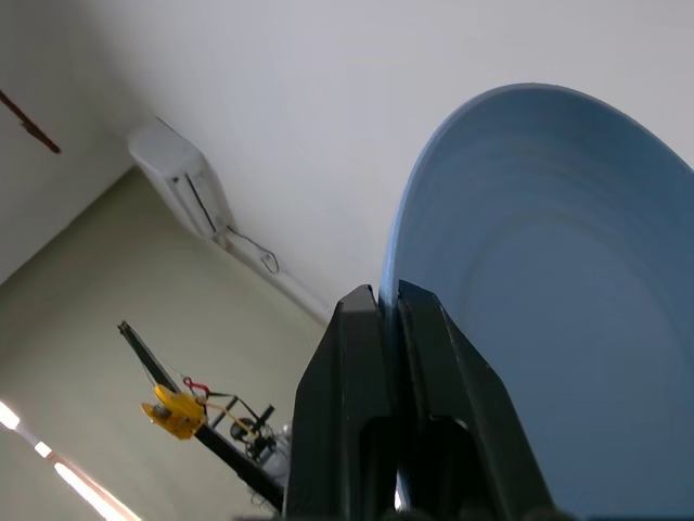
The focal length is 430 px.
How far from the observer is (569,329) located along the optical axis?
14.7 cm

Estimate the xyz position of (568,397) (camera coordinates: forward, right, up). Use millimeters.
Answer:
(135, 72, -44)

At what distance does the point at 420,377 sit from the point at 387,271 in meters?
0.026

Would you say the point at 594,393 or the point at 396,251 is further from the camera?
the point at 594,393

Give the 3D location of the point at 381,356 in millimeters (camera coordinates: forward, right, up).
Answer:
(70, 6, -16)

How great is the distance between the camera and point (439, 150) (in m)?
0.118

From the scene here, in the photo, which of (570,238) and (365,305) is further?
(570,238)

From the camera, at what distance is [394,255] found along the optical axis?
88 mm

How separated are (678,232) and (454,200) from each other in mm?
108

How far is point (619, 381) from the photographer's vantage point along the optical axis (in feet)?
0.486

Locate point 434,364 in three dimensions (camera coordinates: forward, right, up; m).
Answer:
(0.070, 0.015, -0.017)

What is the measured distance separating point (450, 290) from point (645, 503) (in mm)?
84

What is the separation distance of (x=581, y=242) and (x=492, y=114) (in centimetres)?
6.4

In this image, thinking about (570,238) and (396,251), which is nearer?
(396,251)

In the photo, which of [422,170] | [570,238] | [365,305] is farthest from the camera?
[570,238]

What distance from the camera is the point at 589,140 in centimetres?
16.2

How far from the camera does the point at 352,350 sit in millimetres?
71

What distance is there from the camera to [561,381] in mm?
136

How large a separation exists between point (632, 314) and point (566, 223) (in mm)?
44

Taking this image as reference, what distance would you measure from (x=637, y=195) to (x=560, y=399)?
0.093 meters

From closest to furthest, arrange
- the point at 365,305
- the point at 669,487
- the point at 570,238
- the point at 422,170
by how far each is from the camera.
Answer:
1. the point at 365,305
2. the point at 422,170
3. the point at 669,487
4. the point at 570,238

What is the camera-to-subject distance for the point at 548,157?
0.511 ft

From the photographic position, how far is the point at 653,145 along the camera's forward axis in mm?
164
